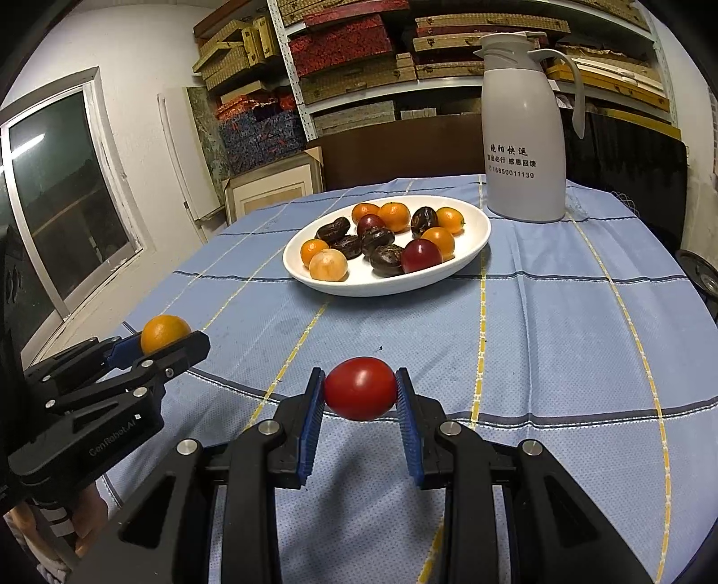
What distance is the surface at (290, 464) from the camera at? 65 millimeters
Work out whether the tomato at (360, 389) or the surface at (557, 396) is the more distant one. the surface at (557, 396)
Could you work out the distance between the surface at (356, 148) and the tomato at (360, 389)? 1236 millimeters
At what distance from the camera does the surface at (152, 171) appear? 984 millimeters
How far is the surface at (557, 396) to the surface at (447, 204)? 313 millimeters
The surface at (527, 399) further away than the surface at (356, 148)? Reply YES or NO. NO
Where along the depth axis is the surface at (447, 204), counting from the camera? 375 millimeters
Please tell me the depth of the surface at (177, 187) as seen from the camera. 1146 millimeters
